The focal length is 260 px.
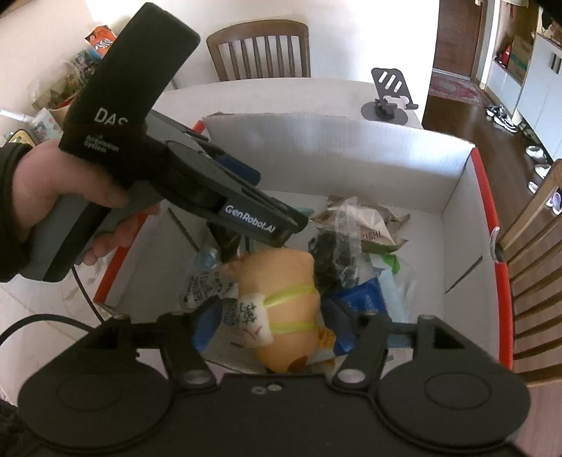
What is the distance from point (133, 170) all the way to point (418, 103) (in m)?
1.363

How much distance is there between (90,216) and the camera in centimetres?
11.9

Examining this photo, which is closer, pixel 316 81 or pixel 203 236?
pixel 203 236

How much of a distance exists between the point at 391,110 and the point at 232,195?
1.260 ft

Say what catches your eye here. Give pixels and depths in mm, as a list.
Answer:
- white cardboard box (316, 151): 252 mm
- blue packet (365, 299): 162 mm
- dark phone stand (384, 104): 330 mm
- tan plush toy (281, 288): 124 mm

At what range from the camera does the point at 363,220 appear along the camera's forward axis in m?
0.221

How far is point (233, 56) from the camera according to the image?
38.56 inches

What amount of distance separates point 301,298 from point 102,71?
0.458 ft

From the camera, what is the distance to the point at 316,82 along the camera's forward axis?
0.469m

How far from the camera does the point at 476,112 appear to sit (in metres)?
1.552

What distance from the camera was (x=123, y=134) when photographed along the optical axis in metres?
0.096

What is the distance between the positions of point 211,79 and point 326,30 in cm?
63.0

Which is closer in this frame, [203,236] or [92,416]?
[92,416]

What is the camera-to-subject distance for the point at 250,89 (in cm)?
48.6

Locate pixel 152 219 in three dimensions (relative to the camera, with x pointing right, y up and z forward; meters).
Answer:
(-0.102, 0.017, 0.203)

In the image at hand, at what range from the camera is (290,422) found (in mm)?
42

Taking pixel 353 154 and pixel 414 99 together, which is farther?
pixel 414 99

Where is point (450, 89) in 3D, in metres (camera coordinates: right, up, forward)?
(1.659, 1.420, 1.744)
